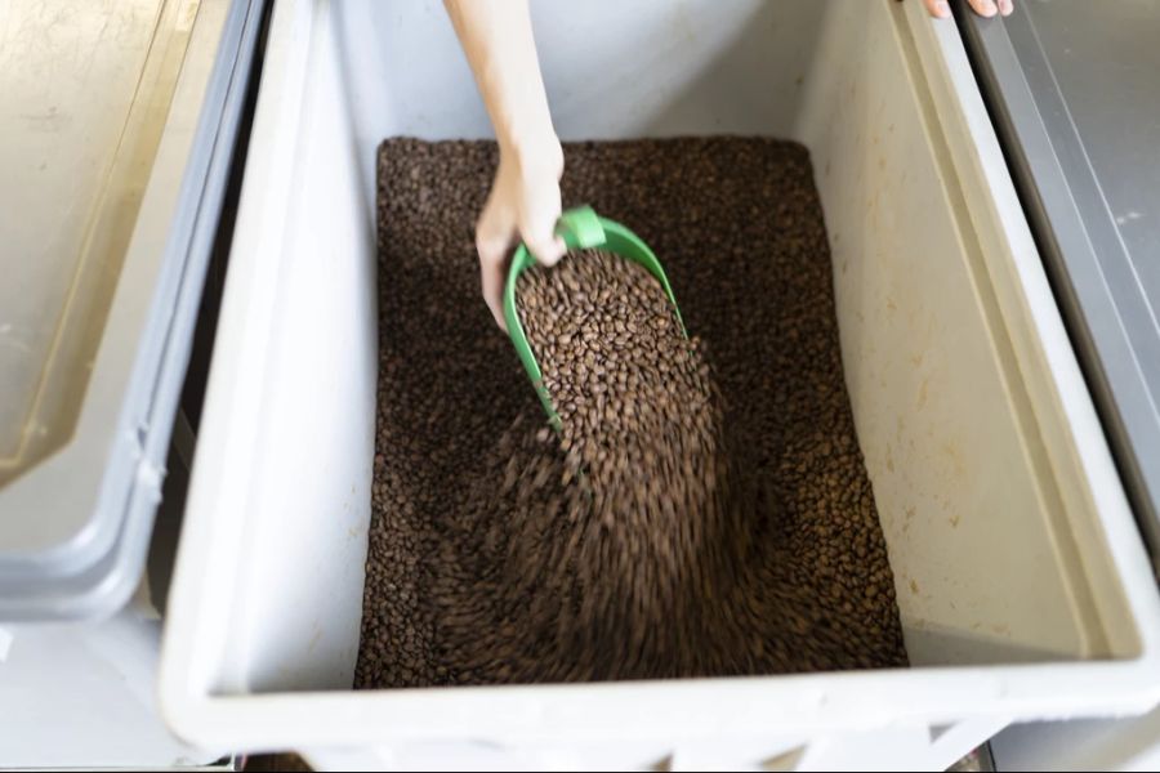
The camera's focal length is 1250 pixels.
<question>Width of the green plastic scoop greater than 30 cm? Write 1 for yes and 0 for no.</question>
<answer>0</answer>
<question>Please tell me the depth of the green plastic scoop as seen from the camera. Reply in plain English.</question>
<answer>The scene depth at the green plastic scoop is 103.6 cm.</answer>
